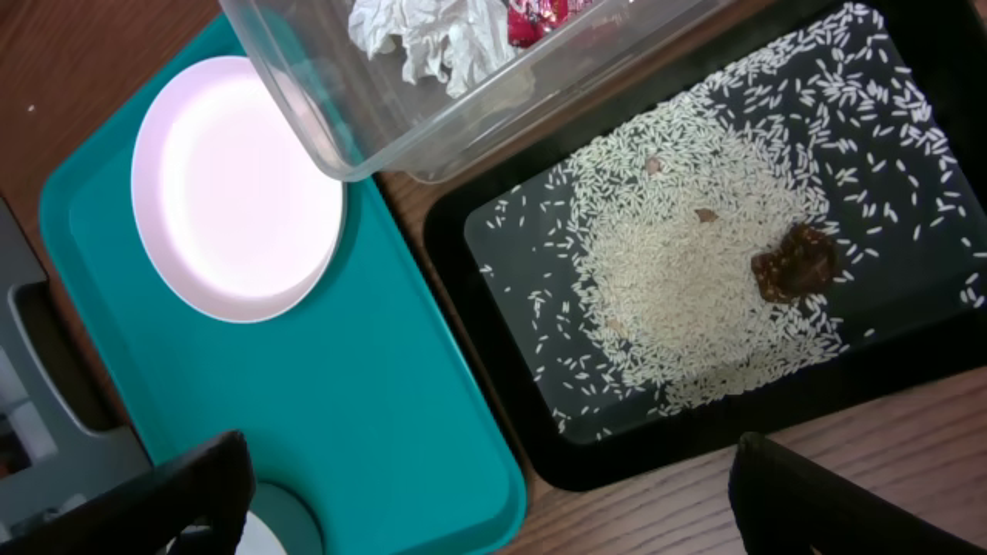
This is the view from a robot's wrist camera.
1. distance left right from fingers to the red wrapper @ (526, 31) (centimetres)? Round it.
2 to the right
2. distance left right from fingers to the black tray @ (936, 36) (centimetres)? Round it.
21 to the right
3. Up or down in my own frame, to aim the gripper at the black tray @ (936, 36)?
up
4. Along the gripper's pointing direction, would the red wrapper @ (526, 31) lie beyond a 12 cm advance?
Yes.
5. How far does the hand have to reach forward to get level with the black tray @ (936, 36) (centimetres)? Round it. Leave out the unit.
19
